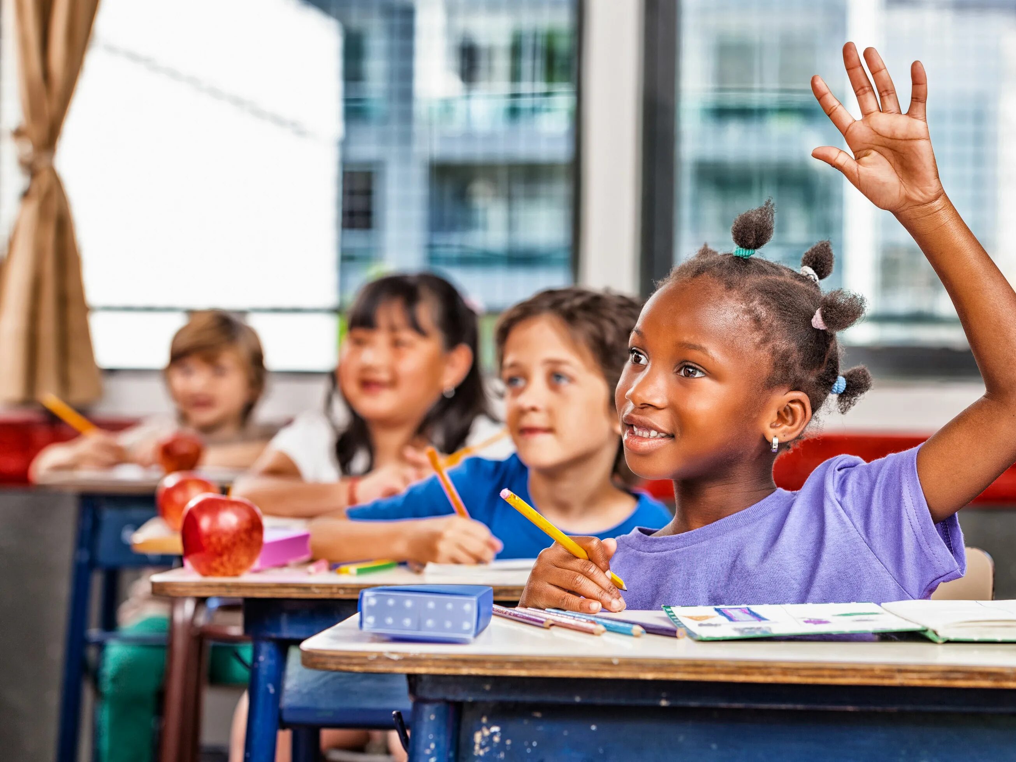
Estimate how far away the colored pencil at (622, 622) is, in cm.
181.5
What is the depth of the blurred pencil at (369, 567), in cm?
232.3
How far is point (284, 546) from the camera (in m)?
2.374
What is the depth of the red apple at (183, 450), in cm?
343.2
